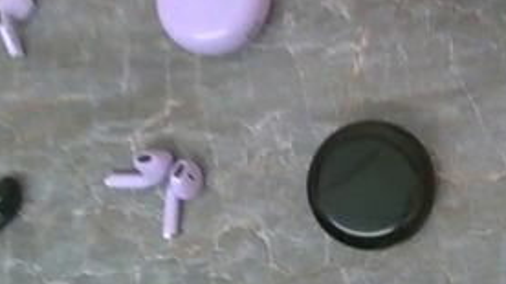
To place the black case at pixel 371,185 at the wireless bluetooth earbuds, the robot would have to move it horizontally to the left in the image.
For the black case at pixel 371,185 versus the wireless bluetooth earbuds in the camera frame, the vertical direction is down.
